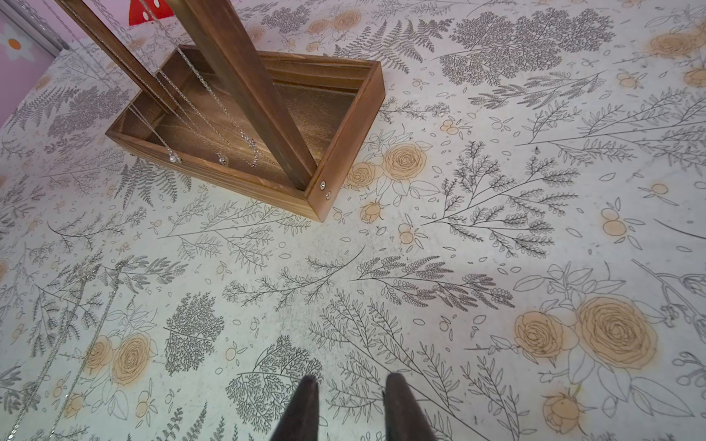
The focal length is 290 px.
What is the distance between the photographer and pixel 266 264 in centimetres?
25.8

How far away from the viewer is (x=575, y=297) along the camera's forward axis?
0.626 feet

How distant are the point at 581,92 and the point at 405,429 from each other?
305 millimetres

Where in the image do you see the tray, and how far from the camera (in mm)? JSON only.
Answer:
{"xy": [227, 180], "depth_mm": 282}

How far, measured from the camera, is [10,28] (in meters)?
0.578

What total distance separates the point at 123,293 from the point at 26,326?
11.9 centimetres

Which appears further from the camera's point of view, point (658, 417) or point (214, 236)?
point (214, 236)

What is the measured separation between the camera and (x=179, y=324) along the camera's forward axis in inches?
9.89

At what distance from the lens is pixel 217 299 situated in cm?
25.3

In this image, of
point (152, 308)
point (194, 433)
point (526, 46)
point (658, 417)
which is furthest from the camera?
point (526, 46)

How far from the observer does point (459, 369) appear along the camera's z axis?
18.8 centimetres

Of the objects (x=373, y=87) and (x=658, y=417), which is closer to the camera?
(x=658, y=417)

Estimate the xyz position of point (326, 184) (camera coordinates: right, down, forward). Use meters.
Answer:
(-0.023, -0.028, 0.251)

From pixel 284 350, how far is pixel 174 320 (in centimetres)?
11.2

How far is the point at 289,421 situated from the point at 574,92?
0.320m

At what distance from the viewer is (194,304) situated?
257 mm

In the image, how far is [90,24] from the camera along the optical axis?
0.951 ft

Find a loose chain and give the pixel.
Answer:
[84,281]

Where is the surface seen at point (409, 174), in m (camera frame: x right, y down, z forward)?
(0.050, -0.039, 0.263)
